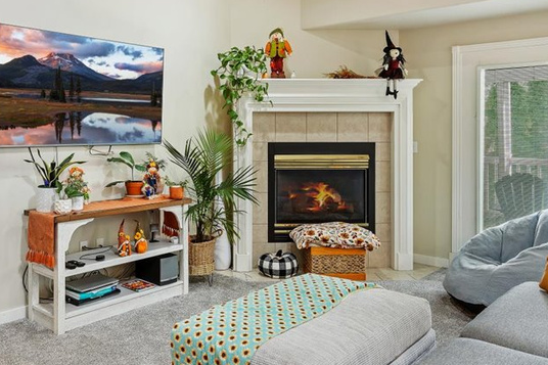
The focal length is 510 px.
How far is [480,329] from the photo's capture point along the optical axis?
2506mm

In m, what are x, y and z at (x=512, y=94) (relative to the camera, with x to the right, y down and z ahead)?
(2.12, -0.81, 4.80)

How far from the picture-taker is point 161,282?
3.94 metres

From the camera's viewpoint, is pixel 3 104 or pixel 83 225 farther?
pixel 83 225

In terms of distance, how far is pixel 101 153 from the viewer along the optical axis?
3.86 meters

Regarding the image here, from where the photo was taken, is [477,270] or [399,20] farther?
[399,20]

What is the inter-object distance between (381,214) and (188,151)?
6.53 ft

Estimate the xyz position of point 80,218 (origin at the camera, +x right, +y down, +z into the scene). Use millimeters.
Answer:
(-1273, 232, 3273)

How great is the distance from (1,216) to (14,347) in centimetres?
83

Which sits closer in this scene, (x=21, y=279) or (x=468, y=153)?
(x=21, y=279)

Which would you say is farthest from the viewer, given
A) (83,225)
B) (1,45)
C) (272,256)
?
(272,256)

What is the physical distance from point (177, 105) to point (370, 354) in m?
2.85

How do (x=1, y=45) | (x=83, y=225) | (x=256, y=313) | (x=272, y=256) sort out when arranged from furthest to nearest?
(x=272, y=256) → (x=83, y=225) → (x=1, y=45) → (x=256, y=313)

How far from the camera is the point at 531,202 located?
4794 mm

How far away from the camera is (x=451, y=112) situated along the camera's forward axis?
5.18 m

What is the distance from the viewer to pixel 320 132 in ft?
16.5

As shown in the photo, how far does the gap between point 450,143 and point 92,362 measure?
152 inches

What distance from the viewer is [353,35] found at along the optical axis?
544 centimetres

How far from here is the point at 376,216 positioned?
16.9ft

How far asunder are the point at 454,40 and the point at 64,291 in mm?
4143

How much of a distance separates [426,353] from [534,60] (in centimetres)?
311

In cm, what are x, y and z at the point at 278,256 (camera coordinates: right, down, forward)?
(2, 65, 474)

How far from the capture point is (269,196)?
4956mm
